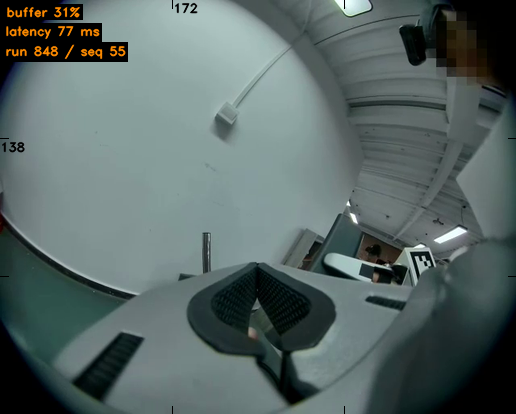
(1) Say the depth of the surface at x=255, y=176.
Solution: approximately 71.9cm
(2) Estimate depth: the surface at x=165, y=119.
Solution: approximately 39.0cm
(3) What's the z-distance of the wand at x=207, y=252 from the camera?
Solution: approximately 42.2cm
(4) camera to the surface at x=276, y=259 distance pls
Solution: approximately 113.1cm
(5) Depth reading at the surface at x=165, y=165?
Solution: approximately 45.9cm
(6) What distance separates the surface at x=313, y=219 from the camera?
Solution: approximately 123.9cm
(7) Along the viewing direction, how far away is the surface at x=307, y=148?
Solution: approximately 87.3cm
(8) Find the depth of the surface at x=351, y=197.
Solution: approximately 352.0cm
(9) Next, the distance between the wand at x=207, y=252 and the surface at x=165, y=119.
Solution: approximately 59.4cm
